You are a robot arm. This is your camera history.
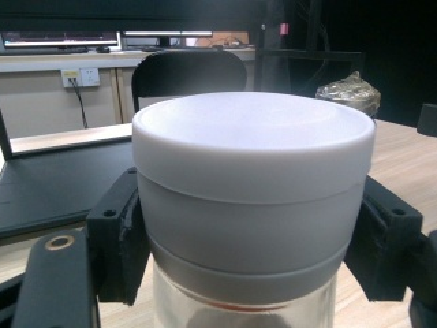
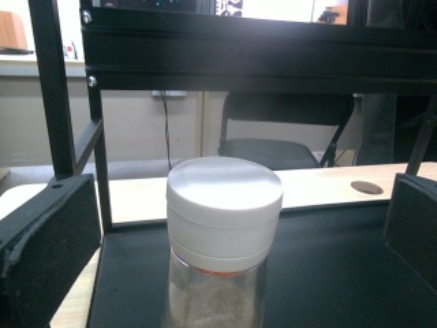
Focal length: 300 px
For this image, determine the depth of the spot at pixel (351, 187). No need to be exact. 2 feet
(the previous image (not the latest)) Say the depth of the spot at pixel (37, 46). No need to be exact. 5 feet
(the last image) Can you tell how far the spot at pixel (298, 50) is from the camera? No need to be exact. 1 foot
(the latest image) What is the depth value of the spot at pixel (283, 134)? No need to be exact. 6 feet
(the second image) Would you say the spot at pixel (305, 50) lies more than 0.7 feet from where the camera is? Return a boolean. true
